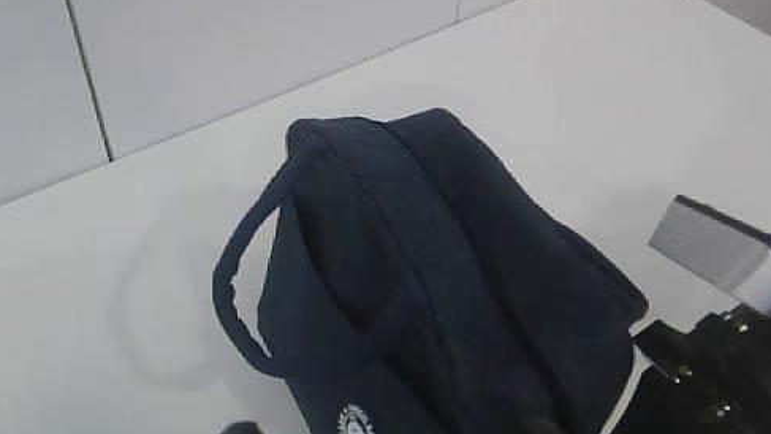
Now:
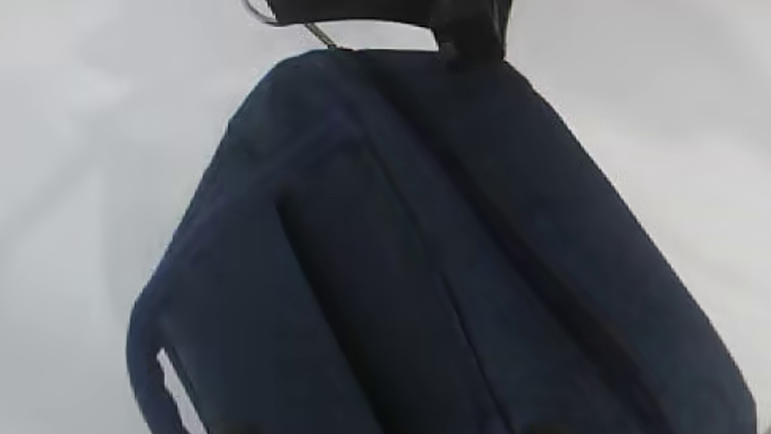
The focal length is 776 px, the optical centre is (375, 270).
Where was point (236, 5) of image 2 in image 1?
hidden
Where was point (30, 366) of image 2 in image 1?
out of view
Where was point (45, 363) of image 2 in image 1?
out of view
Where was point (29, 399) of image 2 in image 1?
out of view
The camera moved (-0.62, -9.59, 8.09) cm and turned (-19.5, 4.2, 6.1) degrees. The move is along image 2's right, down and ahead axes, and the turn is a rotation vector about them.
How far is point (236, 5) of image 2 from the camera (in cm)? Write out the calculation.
Same point in image 1: hidden, so can't triangulate
Estimated depth ≈ 52.3 cm
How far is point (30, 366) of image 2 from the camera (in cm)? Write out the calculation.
Same point in image 1: out of view, so can't triangulate
Estimated depth ≈ 42.2 cm
